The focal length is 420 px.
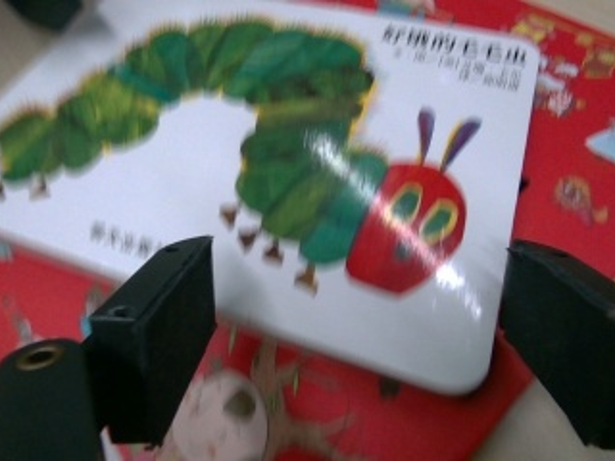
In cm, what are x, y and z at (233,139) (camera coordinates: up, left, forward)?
(2.9, 2.4, 13.4)

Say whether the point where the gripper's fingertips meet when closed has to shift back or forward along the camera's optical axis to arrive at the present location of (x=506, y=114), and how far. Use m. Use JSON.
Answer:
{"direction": "forward", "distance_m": 0.022}

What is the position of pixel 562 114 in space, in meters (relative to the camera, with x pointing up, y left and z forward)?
(0.039, -0.086, 0.138)

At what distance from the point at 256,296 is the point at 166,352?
0.154 feet

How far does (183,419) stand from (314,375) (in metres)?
0.034

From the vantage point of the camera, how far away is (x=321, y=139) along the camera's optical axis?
5.03 inches

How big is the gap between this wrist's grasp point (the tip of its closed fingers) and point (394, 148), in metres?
0.034

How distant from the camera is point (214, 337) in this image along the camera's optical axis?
0.373 ft

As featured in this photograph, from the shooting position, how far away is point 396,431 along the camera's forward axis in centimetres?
9.7

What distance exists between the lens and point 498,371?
0.101 m

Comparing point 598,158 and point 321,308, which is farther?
point 598,158

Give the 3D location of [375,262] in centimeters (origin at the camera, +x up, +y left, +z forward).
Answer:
(-0.8, -1.6, 10.0)

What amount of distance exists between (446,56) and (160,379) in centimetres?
13.8

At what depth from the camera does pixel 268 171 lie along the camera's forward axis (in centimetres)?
12.2

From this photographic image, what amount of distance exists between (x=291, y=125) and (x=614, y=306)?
0.327 ft

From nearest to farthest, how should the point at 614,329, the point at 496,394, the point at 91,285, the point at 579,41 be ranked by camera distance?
1. the point at 614,329
2. the point at 496,394
3. the point at 91,285
4. the point at 579,41

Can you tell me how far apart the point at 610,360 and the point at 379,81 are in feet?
0.359

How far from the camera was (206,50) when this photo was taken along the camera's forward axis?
16.7cm

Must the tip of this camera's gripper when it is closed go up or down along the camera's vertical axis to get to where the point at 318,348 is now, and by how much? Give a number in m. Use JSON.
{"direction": "down", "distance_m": 0.024}

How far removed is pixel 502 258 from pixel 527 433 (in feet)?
0.149

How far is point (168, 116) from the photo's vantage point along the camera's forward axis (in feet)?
0.482

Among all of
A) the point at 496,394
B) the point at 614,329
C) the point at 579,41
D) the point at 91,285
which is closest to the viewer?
the point at 614,329

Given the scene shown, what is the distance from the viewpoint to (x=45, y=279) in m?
0.129

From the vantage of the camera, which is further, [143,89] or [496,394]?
[143,89]

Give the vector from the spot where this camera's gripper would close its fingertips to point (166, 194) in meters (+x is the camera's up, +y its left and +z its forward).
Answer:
(0.017, 0.052, 0.011)

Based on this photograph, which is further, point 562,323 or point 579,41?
point 579,41

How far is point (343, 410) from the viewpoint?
0.101 metres
